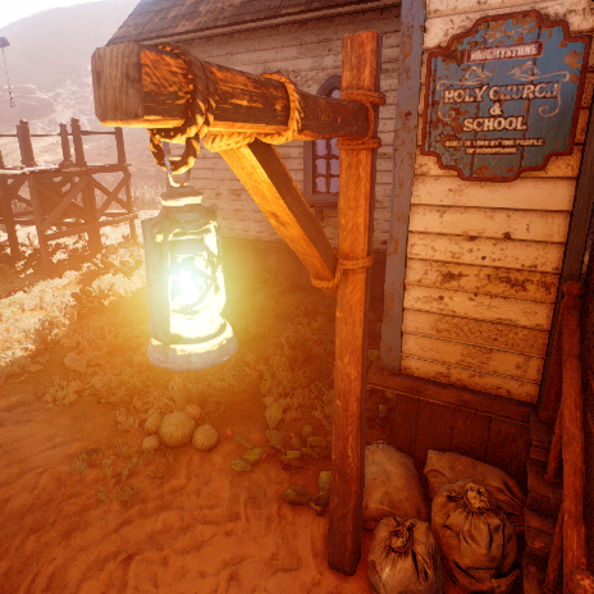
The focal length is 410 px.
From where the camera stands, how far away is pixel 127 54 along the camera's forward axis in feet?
2.35

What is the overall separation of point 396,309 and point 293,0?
19.2ft

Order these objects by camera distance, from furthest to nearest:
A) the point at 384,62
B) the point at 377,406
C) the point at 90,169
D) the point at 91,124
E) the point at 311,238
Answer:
the point at 91,124, the point at 90,169, the point at 384,62, the point at 377,406, the point at 311,238

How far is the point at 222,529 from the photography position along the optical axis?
11.0ft

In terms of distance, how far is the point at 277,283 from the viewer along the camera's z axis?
860 centimetres

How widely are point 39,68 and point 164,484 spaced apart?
71766mm

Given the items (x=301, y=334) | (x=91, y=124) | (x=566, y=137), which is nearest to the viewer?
(x=566, y=137)

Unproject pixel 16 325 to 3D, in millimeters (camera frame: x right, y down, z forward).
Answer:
(-4702, 458, 6730)

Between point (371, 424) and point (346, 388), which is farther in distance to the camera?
point (371, 424)

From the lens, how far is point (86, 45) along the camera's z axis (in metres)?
59.3

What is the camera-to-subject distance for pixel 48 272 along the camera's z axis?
917 cm

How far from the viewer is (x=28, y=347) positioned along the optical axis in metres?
6.02

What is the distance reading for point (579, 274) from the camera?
2.73 metres

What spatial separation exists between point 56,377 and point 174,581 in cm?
337

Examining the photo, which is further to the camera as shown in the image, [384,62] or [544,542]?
[384,62]

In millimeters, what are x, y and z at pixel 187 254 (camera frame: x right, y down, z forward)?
(-263, -106, 965)

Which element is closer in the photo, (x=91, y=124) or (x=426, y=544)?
(x=426, y=544)

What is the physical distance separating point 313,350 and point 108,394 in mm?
2733

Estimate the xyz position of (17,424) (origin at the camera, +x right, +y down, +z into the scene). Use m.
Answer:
(-3.07, 1.38, 4.50)

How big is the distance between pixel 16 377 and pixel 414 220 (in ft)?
17.6

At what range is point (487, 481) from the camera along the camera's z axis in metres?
3.35

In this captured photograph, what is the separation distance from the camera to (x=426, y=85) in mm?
2774

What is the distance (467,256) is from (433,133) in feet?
3.06
